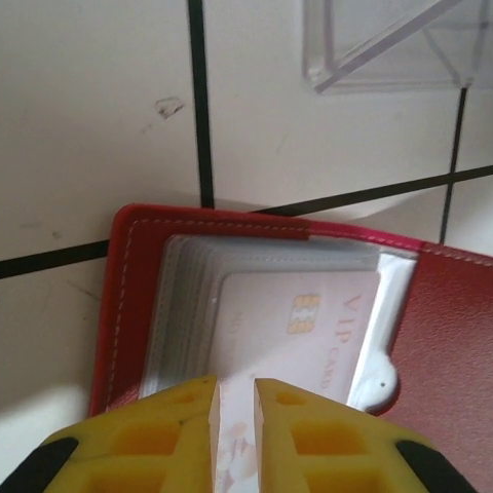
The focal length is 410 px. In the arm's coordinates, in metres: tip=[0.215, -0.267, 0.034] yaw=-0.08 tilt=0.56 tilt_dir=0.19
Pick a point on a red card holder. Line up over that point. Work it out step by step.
Red card holder: pixel (464, 313)
Spot straight below the gripper: (220, 379)
Error right in the image ≈ 0.081 m
Error up in the image ≈ 0.002 m
Image right, in the arm's axes = (cos(yaw), sin(yaw)) = (cos(-0.08), sin(-0.08)) = (0.997, -0.080)
Image up, in the arm's axes = (-sin(yaw), cos(yaw)) = (0.080, 0.997)
Move = error right × image right + error up × image up = 0.081 × (0.997, -0.080) + 0.002 × (0.080, 0.997) = (0.081, -0.004) m
New position = tip + move = (0.215, -0.267) + (0.081, -0.004) = (0.296, -0.271) m
Length of the move = √(0.081² + (-0.004)²) = 0.081 m
Lined up before moving (within 0.02 m)? 0.081 ≥ 0.02, so no
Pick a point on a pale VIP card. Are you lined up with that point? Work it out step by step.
Pale VIP card: pixel (291, 328)
Spot straight below the gripper: (220, 379)
Error right in the image ≈ 0.021 m
Error up in the image ≈ 0.009 m
Image right, in the arm's axes = (cos(yaw), sin(yaw)) = (cos(-0.08), sin(-0.08)) = (0.997, -0.080)
Image up, in the arm's axes = (-sin(yaw), cos(yaw)) = (0.080, 0.997)
Move = error right × image right + error up × image up = 0.021 × (0.997, -0.080) + 0.009 × (0.080, 0.997) = (0.022, 0.007) m
New position = tip + move = (0.215, -0.267) + (0.022, 0.007) = (0.237, -0.260) m
Length of the move = √(0.022² + 0.007²) = 0.023 m
Lined up (within 0.02 m)? 0.023 ≥ 0.02, so no
